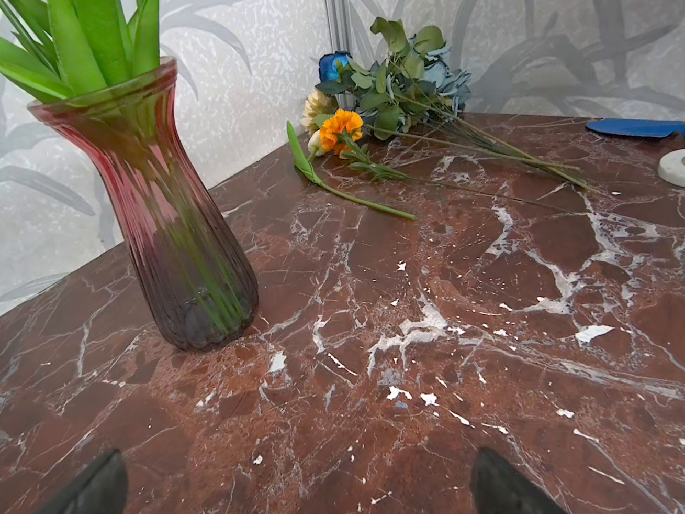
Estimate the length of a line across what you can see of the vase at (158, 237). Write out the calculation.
Real span ≈ 20.4 cm
Edge pixels: (104, 89), (199, 349)
Span in the image = sqrt((199 - 104)^2 + (349 - 89)^2) = 277 px
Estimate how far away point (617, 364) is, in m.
0.242
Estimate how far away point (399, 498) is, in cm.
21.2
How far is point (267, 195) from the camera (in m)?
0.556
